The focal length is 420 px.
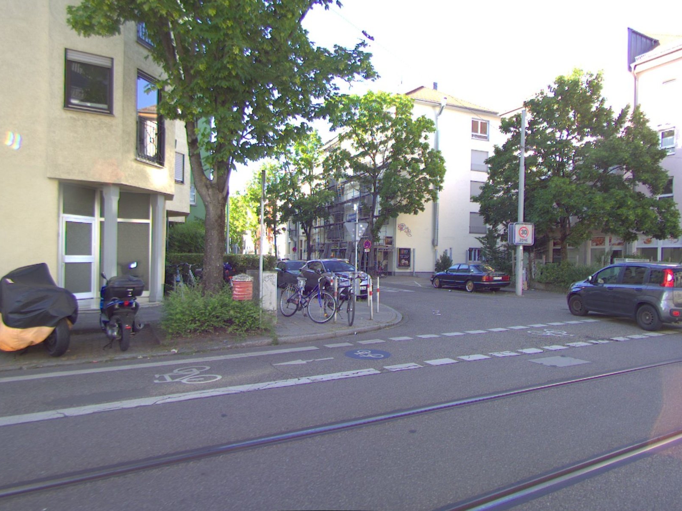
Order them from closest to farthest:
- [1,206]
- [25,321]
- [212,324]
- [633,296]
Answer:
[25,321]
[212,324]
[1,206]
[633,296]

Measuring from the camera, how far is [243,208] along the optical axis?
3001 inches

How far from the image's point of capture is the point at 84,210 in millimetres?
11376

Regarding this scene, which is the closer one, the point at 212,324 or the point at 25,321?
the point at 25,321

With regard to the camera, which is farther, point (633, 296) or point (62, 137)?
point (633, 296)

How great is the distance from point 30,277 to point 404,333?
6.50 m

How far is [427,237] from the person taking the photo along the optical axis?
3666cm

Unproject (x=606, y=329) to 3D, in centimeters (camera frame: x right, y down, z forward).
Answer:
(569, 154, 917)

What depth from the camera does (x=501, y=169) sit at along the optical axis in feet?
82.0

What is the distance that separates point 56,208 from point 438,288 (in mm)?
15914

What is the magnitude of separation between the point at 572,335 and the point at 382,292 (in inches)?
380

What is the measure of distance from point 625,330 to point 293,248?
47367mm

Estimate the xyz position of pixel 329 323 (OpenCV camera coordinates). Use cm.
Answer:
(-24, 138, 885)

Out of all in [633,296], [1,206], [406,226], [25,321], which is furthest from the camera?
[406,226]

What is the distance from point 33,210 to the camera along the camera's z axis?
890 centimetres

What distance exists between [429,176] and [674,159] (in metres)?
14.0

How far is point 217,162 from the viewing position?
7745 millimetres

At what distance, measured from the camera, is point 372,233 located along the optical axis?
3344cm

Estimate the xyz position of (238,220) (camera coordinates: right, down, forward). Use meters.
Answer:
(-18.52, -6.05, 74.83)

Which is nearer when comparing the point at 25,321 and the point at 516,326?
the point at 25,321

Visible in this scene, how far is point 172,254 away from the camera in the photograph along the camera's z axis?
13990 millimetres

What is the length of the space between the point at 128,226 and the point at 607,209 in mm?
19707

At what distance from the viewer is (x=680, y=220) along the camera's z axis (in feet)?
78.5
